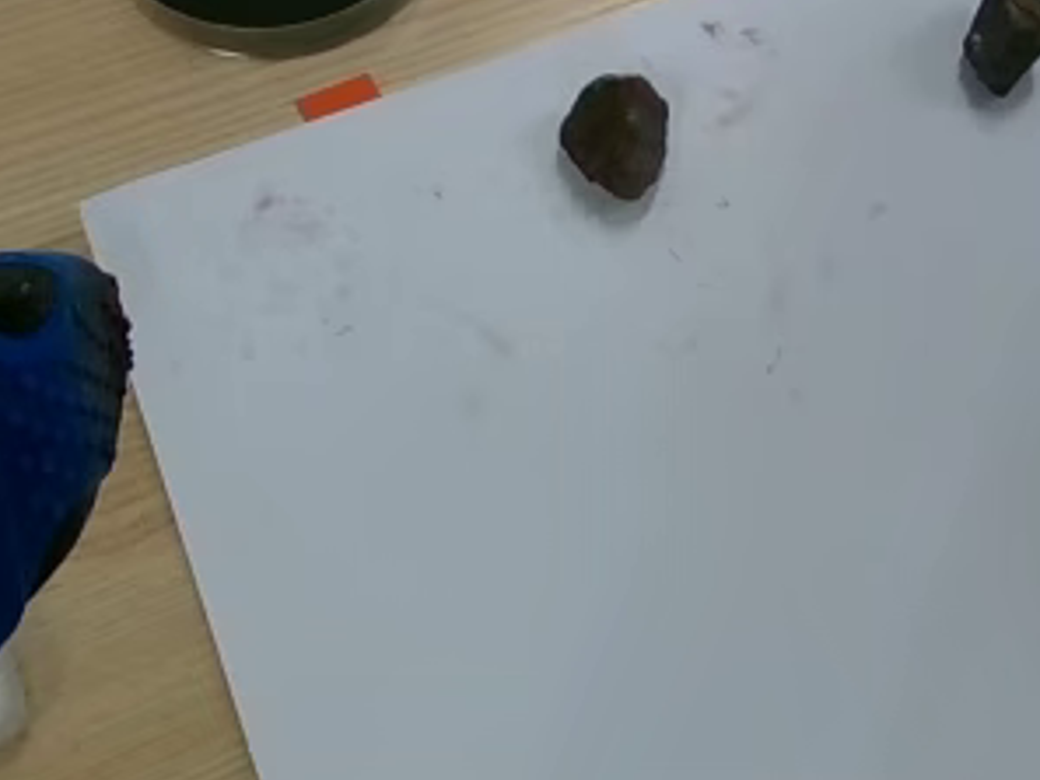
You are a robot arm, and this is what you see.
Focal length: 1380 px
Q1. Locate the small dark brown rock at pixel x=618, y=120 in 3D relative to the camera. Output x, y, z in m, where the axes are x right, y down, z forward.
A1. (0.018, -0.048, 0.319)

